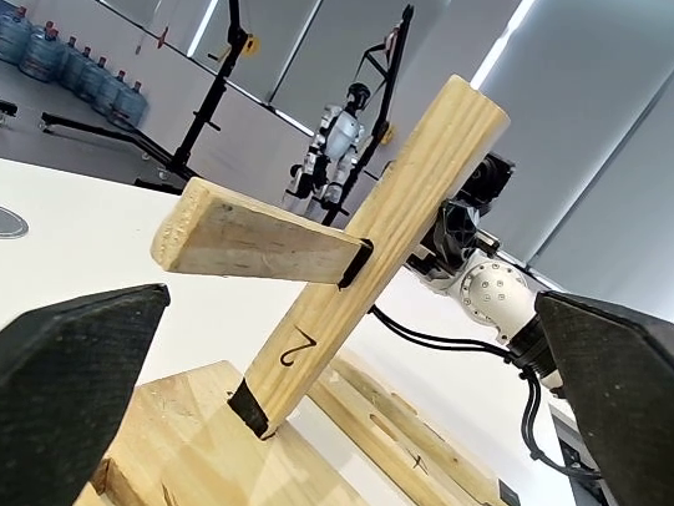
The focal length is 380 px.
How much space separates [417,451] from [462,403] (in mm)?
222

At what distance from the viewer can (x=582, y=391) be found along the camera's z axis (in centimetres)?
7.2

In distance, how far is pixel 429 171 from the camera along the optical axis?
20.1cm

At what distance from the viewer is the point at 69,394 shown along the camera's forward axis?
6.4 cm

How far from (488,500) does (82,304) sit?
0.34 metres

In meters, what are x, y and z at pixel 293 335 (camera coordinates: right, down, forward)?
(-0.025, 0.049, 0.223)

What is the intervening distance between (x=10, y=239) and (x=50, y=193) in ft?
0.36

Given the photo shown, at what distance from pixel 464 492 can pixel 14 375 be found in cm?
32.3

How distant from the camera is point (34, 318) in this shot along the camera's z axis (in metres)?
0.07

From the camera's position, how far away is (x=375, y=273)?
0.679 feet

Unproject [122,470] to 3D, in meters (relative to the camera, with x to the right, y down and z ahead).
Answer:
(-0.094, 0.096, 0.170)

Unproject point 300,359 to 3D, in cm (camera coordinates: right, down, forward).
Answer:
(-2.1, 6.2, 21.9)

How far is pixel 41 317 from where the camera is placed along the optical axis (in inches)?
2.52

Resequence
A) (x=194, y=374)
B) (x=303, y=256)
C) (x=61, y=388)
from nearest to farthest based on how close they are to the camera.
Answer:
(x=61, y=388)
(x=303, y=256)
(x=194, y=374)

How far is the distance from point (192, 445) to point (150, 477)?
0.03m

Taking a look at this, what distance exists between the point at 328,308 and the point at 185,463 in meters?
0.10

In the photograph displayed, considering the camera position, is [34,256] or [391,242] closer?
[391,242]

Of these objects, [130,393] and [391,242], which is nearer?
[130,393]

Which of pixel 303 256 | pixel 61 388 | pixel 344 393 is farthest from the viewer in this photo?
pixel 344 393

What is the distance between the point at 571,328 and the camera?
3.11 inches

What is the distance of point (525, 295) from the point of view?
33.0cm

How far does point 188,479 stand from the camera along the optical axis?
0.18 metres

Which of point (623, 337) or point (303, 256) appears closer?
point (623, 337)
